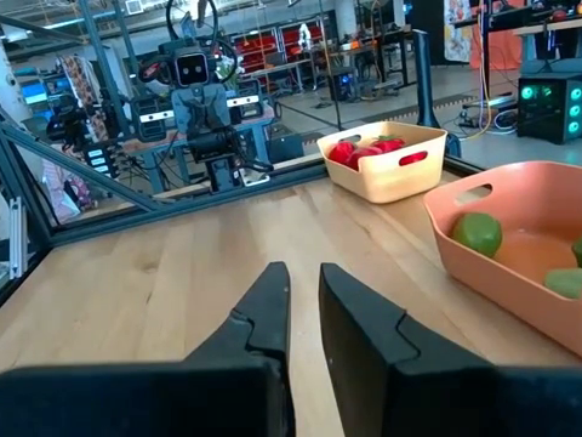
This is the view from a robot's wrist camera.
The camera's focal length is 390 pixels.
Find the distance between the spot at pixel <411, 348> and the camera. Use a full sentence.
The estimated depth of the spot at pixel <411, 348> from the camera is 6.3 cm.
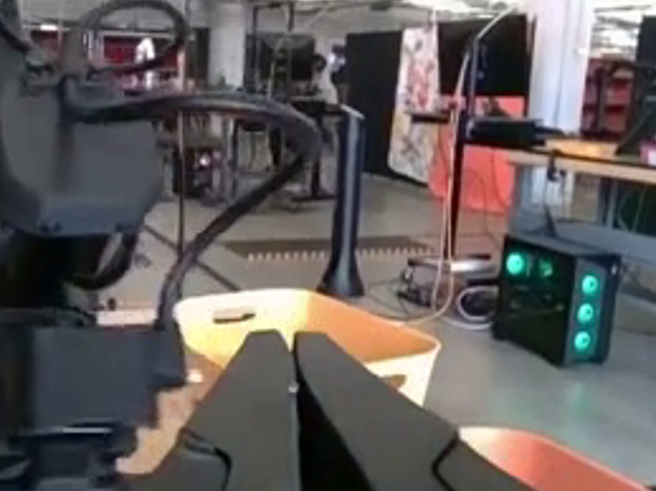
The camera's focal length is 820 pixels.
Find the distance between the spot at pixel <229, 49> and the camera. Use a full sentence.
The estimated depth of the spot at pixel <229, 49> from the camera is 540.3 cm.
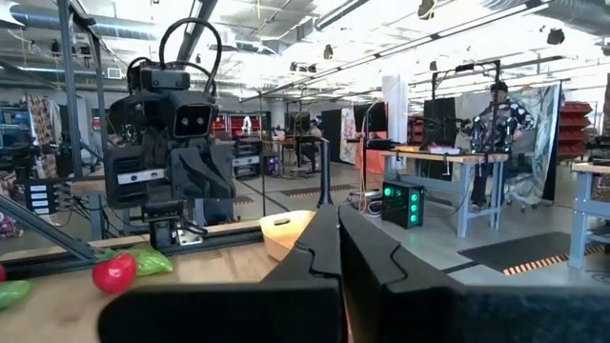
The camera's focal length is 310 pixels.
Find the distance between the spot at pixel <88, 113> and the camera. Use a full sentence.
The estimated depth of the spot at pixel <88, 113> from the camera is 414.1 cm.
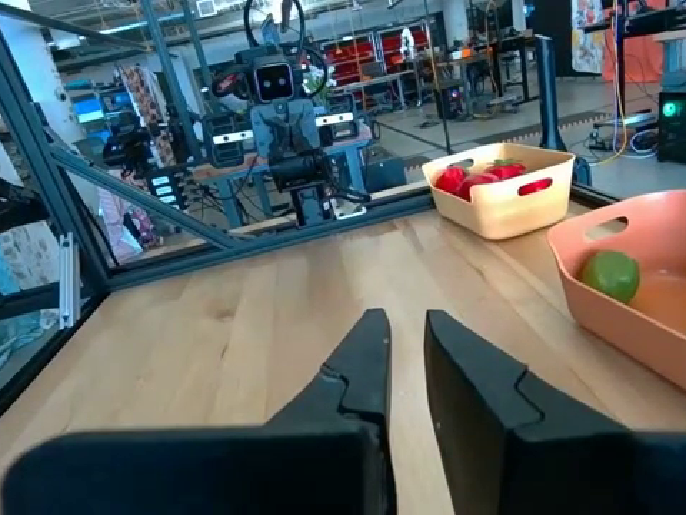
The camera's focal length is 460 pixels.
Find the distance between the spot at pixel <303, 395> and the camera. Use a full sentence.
The estimated depth of the spot at pixel <303, 395> from the camera is 6.7 cm.
